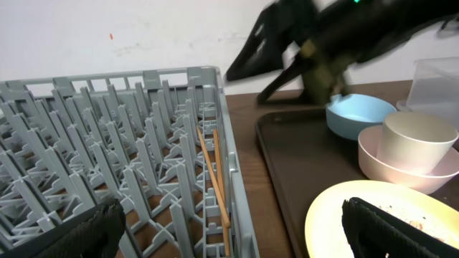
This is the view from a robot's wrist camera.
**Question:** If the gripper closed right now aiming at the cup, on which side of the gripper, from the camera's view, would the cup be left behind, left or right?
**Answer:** right

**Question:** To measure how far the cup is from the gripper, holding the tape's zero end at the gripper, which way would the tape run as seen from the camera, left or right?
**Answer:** right

